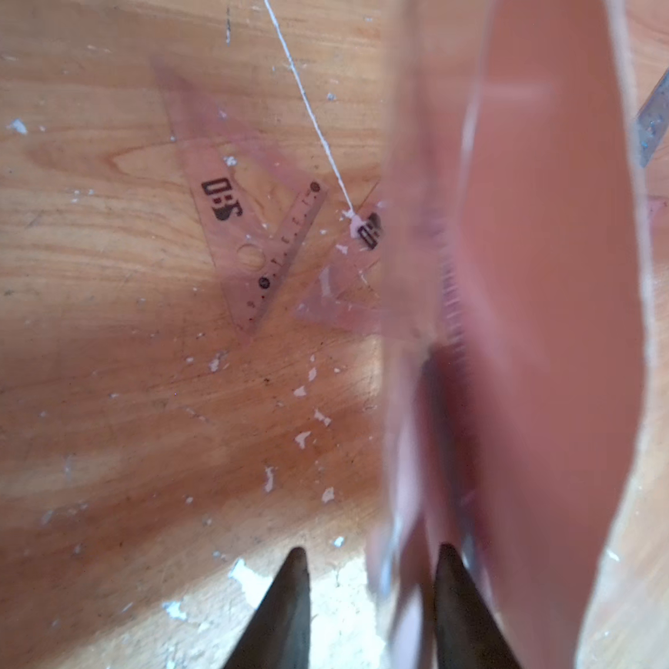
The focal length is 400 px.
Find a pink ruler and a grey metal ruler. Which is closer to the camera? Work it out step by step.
Pink ruler: pixel (254, 256), depth: about 15.5 cm
Grey metal ruler: pixel (654, 119), depth: about 36.0 cm
Comparison: 15.5 < 36.0
Closer: pink ruler
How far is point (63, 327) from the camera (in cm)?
12.2
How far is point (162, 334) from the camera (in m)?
0.14
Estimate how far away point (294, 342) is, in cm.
15.7
